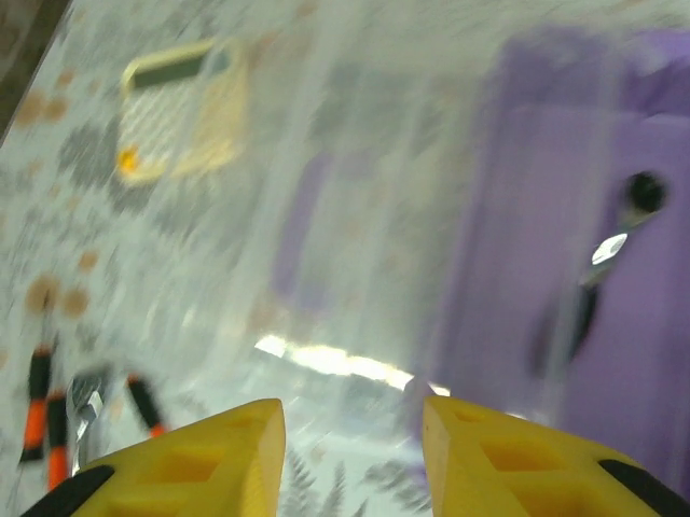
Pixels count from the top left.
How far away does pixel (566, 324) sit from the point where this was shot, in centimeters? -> 26.7 cm.
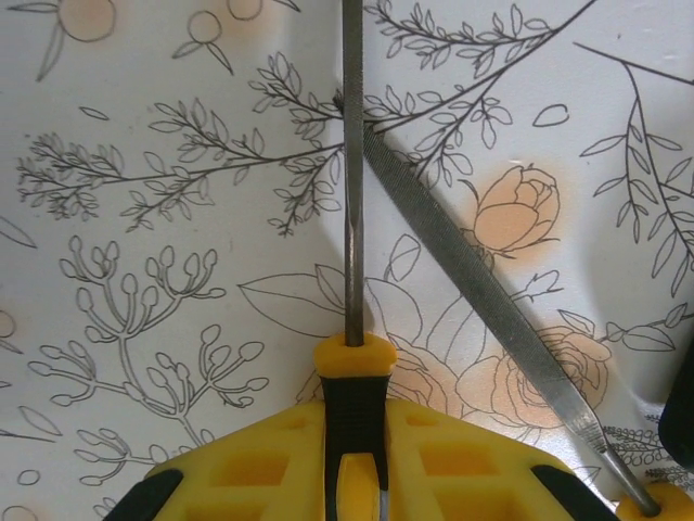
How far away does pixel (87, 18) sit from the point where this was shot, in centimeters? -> 8.0 cm.
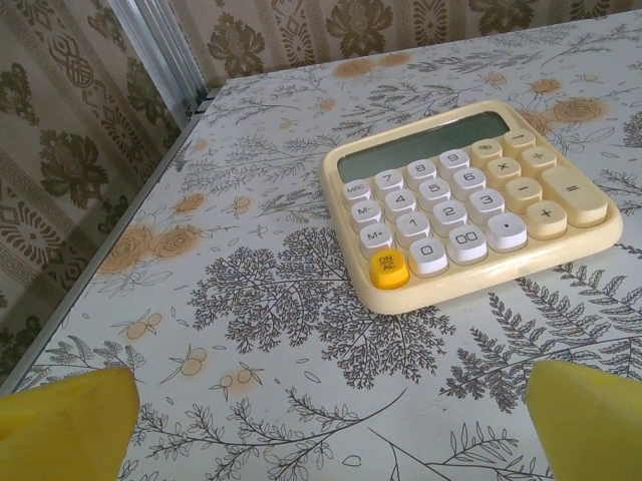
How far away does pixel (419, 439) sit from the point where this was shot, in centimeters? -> 14.7 cm.
